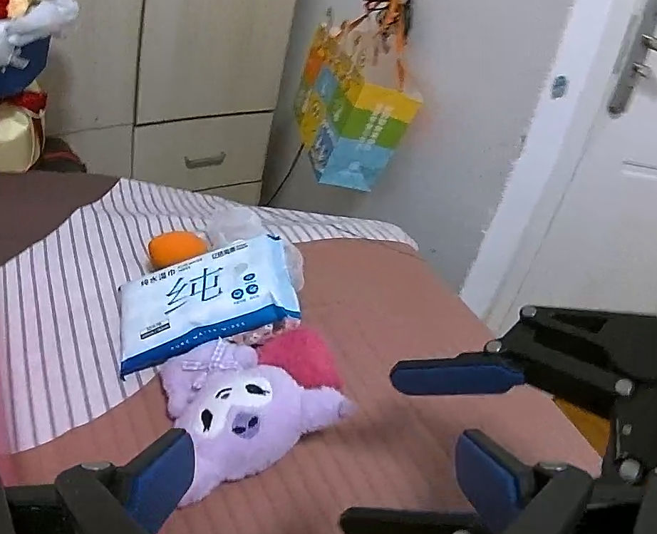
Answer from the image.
- Locate the colourful bag and estimate the distance from the camera (centimeters). Not visible? Then just say absent.
- [360, 120], 80.4cm
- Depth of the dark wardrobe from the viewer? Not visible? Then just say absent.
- absent
- Find a purple plush toy and give the pixel. Not visible? Then just say absent.
- [243, 420]
